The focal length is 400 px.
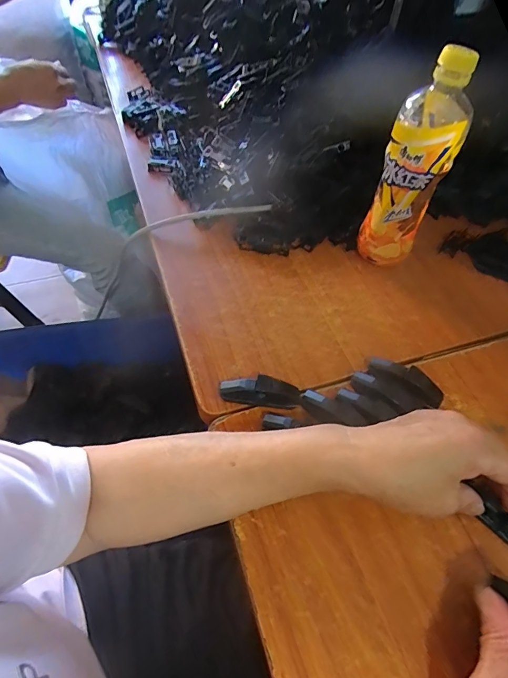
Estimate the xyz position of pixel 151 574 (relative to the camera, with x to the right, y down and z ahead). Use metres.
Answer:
(-0.096, 0.221, 0.381)

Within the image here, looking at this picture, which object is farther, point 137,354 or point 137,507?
point 137,354

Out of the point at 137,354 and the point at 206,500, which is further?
the point at 137,354

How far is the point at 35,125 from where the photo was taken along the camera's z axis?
2.346ft

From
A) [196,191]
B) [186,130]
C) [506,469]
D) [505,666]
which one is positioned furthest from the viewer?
[186,130]

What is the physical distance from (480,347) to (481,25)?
0.507 meters

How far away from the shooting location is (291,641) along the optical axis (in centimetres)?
28.1

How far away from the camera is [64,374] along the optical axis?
0.827m

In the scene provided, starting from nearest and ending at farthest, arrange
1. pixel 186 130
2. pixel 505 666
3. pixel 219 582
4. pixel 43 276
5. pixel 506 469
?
pixel 505 666, pixel 506 469, pixel 219 582, pixel 186 130, pixel 43 276

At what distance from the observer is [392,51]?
0.564 meters

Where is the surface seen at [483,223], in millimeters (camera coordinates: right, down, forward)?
(318, -160, 562)

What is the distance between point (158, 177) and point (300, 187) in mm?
221

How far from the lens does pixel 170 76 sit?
2.320ft

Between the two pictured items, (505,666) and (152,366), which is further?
(152,366)

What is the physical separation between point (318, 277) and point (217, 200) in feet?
0.572

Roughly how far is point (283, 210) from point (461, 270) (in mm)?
239

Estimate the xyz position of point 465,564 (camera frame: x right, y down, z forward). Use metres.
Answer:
(0.166, 0.176, 0.316)

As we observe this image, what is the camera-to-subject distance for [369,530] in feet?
1.061

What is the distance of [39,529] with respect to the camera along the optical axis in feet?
0.827

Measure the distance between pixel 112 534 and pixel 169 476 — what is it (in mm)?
61

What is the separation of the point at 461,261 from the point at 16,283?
122.6cm

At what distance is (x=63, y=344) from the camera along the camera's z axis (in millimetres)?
819

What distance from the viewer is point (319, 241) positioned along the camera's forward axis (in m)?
0.527
